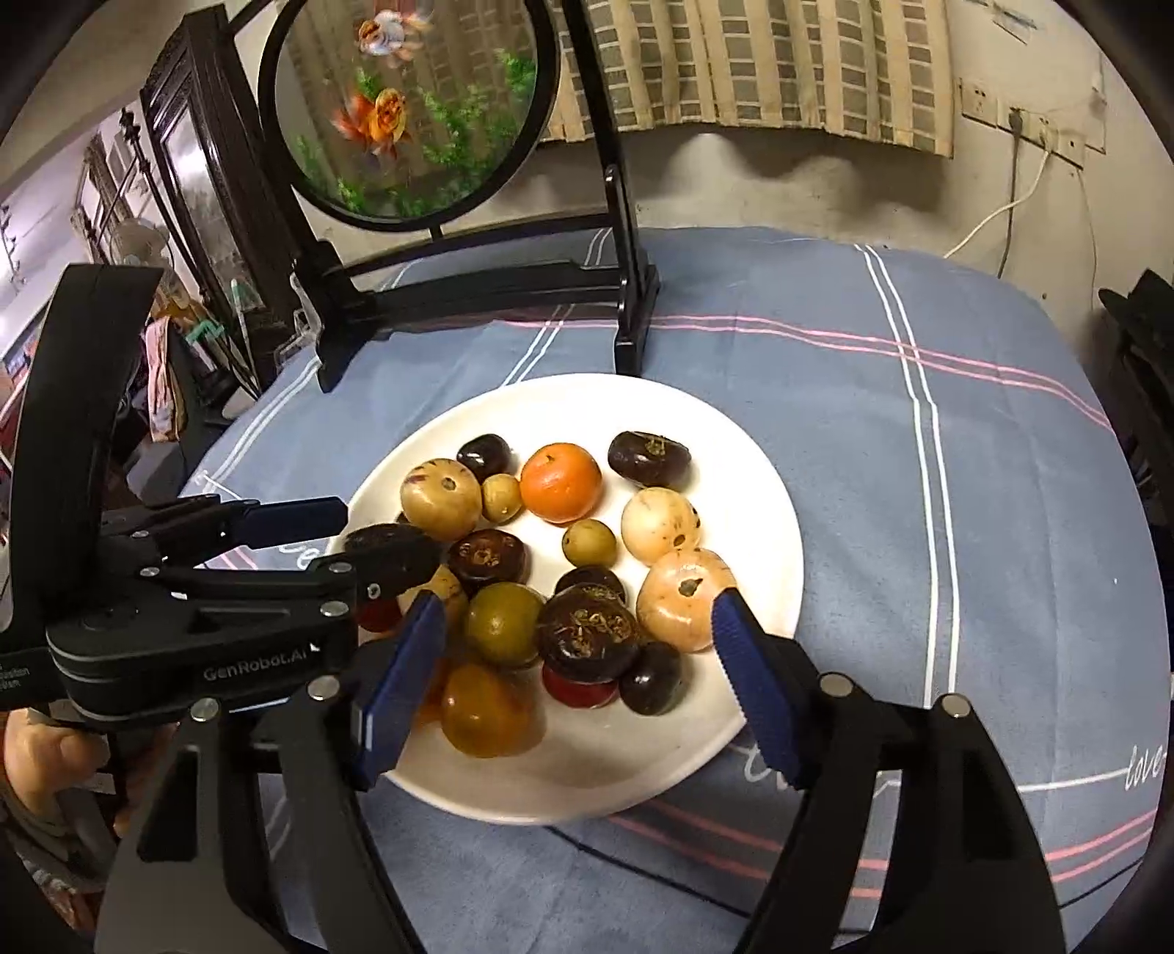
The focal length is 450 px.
**More than 0.07 meters wide: is that true of the tan round fruit at (x=658, y=521)?**
No

**Taking depth into account, what's the distance between the white plate at (x=605, y=759) and the tan round fruit at (x=658, y=521)?**
0.108 meters

**Of the white plate and the tan round fruit at (x=658, y=521), which lies nearer to the camera?**
The white plate

**Tell me the distance from the viewpoint to the similar dark fruit at (x=642, y=459).**
0.226 meters

